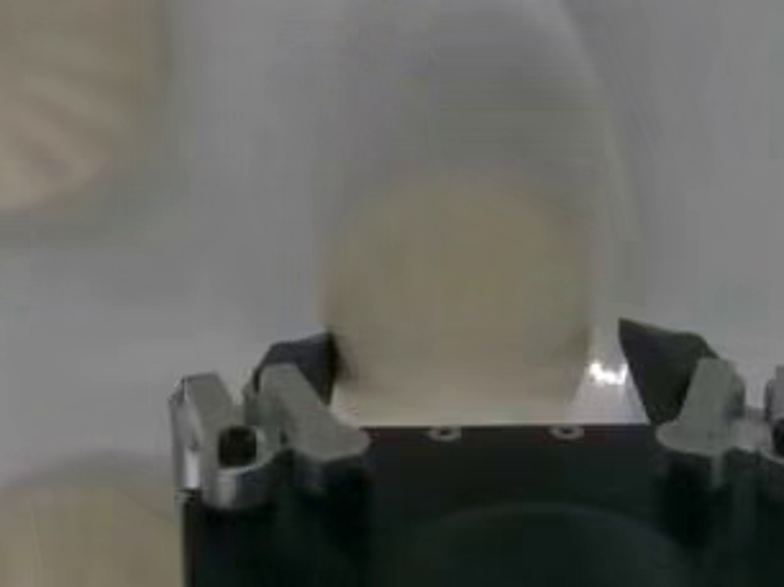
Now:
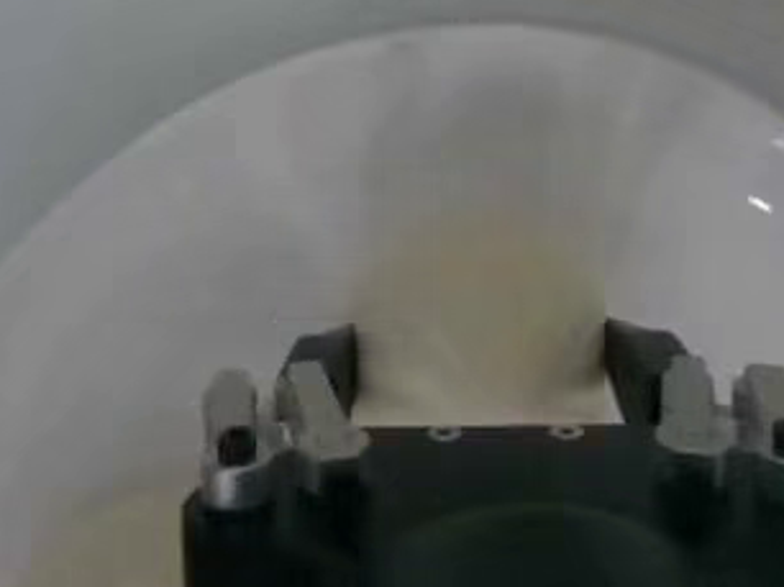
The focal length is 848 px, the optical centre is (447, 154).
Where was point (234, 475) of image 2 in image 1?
on the gripper
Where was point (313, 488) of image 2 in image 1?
on the gripper
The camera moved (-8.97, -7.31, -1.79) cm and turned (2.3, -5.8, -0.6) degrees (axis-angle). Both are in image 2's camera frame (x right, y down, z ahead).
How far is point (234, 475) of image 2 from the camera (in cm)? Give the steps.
Same point in image 1: it moves with the camera, so can't triangulate
Depth: about 14.4 cm
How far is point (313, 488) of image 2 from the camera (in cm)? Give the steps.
Same point in image 1: it moves with the camera, so can't triangulate
Depth: about 14.9 cm
